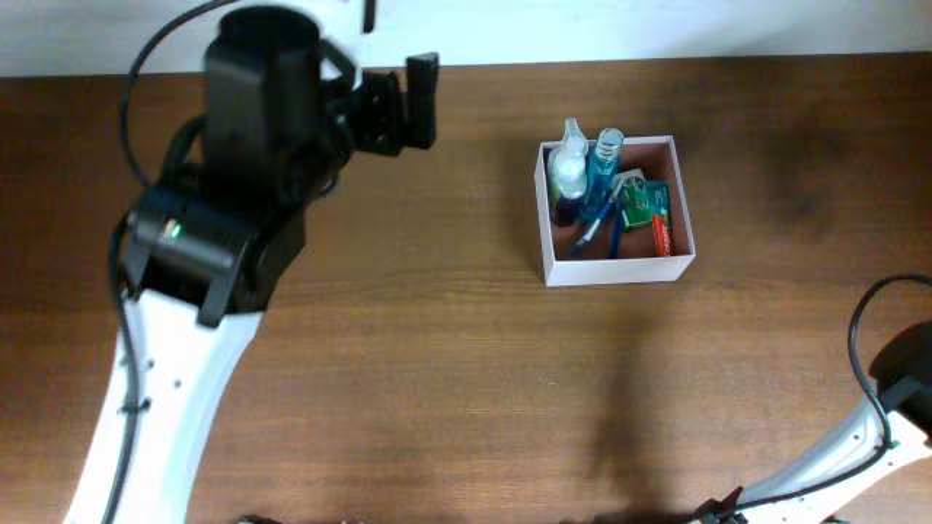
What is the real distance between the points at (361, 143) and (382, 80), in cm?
6.0
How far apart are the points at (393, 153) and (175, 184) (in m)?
0.18
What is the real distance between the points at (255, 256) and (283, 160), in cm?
6.0
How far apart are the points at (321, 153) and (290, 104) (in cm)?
6.0
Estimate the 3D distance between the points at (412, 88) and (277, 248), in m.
0.18
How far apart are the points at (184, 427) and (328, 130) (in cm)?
20.8
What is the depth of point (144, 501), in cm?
36.6
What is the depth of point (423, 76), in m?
0.49
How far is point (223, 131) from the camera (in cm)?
38.0
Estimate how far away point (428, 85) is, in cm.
49.5
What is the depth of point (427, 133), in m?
0.52
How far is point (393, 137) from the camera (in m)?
0.50
